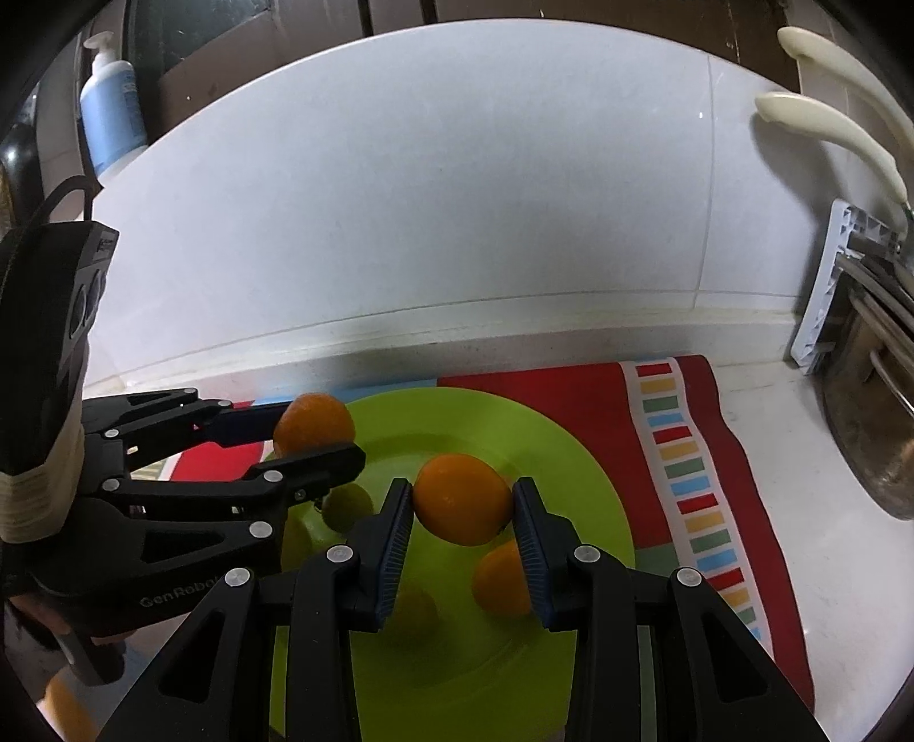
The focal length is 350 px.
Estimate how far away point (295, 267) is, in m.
0.21
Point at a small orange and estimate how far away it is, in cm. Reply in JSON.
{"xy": [461, 498], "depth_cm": 10.2}
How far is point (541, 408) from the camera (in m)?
0.22
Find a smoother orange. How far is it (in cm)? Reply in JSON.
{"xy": [500, 583], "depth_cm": 12.3}
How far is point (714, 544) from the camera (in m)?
0.14
